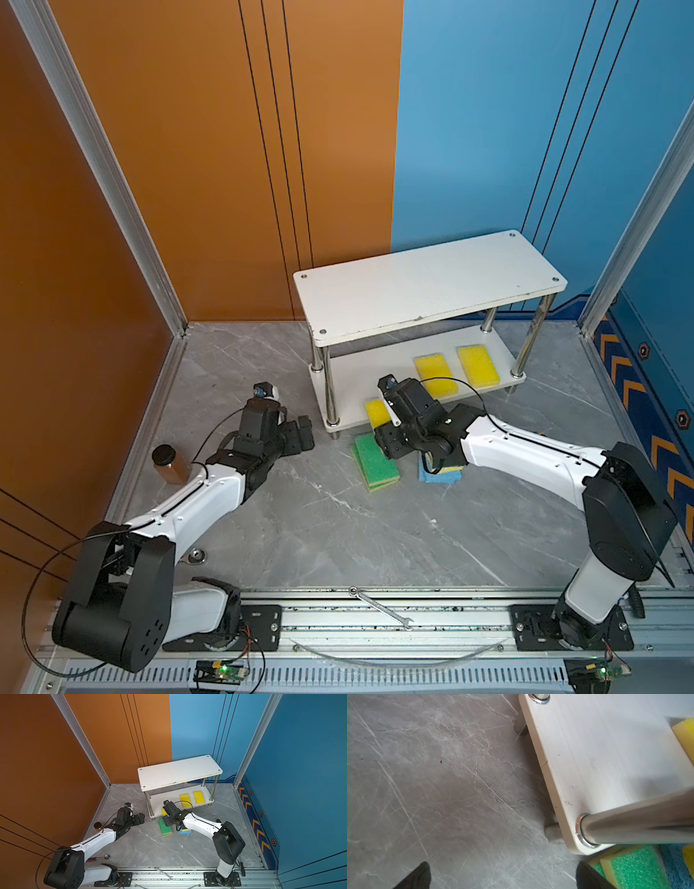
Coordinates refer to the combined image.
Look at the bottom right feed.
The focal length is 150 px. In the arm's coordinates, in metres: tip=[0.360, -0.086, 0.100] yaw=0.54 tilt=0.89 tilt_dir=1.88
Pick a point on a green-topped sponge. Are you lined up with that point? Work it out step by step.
Green-topped sponge: at (639, 876)
Where the gripper would land if lowered straight down: (481, 863)
Gap right in the image ~ 0.172 m
Gap up in the image ~ -0.015 m
Image right, in the arm's axes = (cos(yaw), sin(yaw)) = (cos(0.54), sin(0.54)) = (0.858, 0.514)
Image up, in the arm's axes = (-sin(yaw), cos(yaw)) = (-0.514, 0.858)
Move = gap right * image right + gap up * image up = 0.172 * (0.858, 0.514) + (-0.015) * (-0.514, 0.858) = (0.155, 0.076) m
New position = tip + move = (0.360, -0.086) + (0.155, 0.076) = (0.515, -0.010) m
Distance to move = sqrt(0.155**2 + 0.076**2) = 0.173 m
Lined up (within 0.02 m)? 0.173 >= 0.02, so no
